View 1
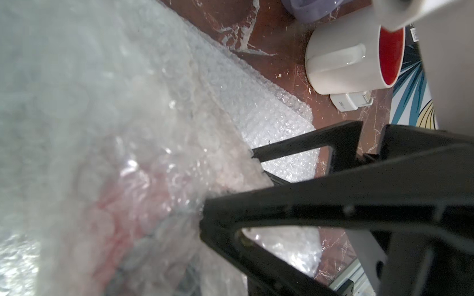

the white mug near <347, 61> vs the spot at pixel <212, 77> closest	spot at pixel <212, 77>
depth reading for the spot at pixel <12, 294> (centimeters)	9.6
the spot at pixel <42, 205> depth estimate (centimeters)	10.1
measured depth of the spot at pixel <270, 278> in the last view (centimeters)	6.7
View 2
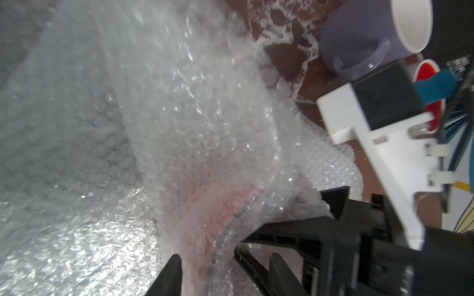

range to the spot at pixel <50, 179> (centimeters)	12.5
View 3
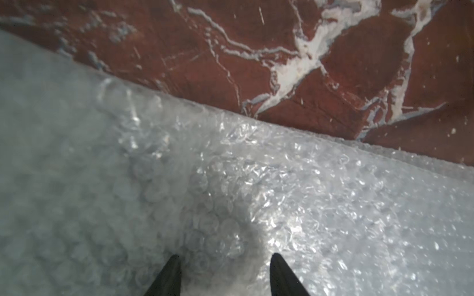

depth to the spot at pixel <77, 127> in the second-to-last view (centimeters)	13.7
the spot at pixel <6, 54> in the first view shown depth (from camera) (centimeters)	8.9
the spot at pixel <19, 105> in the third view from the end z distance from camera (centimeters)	9.2
